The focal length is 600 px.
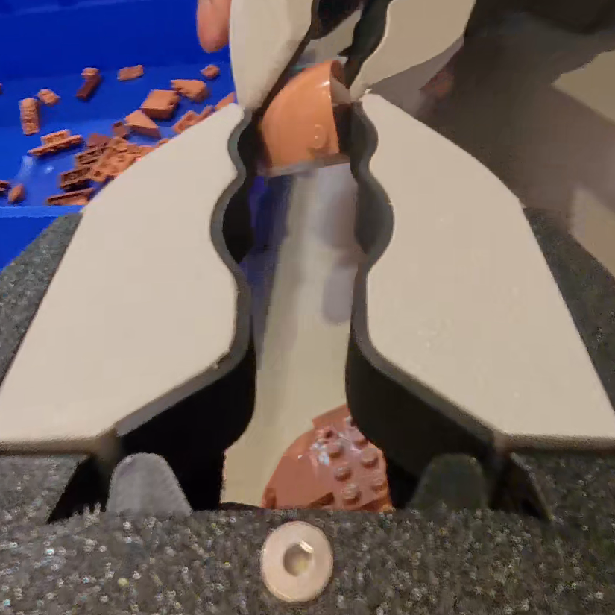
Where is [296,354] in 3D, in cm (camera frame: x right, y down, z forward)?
(-0.4, 1.7, 26.4)

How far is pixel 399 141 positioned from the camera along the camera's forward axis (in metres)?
0.11

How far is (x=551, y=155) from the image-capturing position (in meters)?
0.28

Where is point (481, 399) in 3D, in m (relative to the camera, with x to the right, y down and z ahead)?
(0.019, 0.009, 0.071)

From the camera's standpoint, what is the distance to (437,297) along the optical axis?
3.22 inches

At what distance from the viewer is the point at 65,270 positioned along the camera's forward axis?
0.09m

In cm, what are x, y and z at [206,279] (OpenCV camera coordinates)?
(-1.4, -0.4, 8.4)

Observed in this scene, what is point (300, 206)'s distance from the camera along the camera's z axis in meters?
0.30

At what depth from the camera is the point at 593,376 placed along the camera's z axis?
7.4cm

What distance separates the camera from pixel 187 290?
8.2cm

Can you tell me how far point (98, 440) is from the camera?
0.07m

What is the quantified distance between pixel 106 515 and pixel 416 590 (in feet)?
0.09

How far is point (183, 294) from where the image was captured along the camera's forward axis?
82 millimetres
